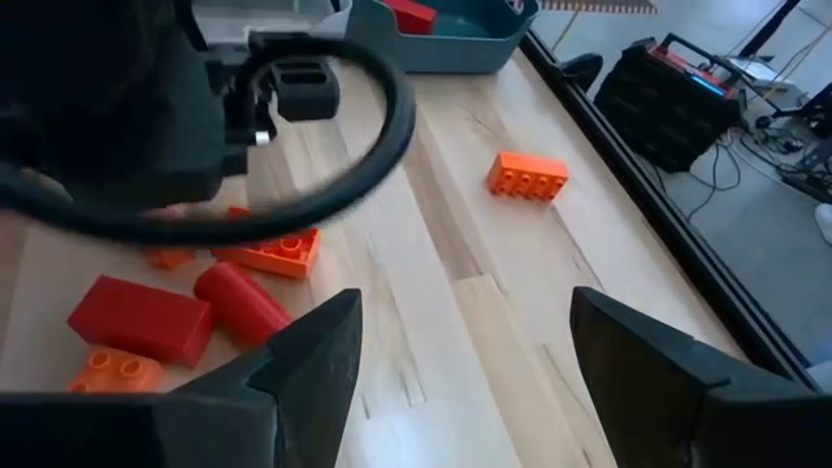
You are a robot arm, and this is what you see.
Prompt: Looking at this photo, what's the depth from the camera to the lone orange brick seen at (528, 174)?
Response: 37.3 cm.

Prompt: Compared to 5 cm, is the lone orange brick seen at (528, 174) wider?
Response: No.

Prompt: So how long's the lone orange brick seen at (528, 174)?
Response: 6.8 cm.

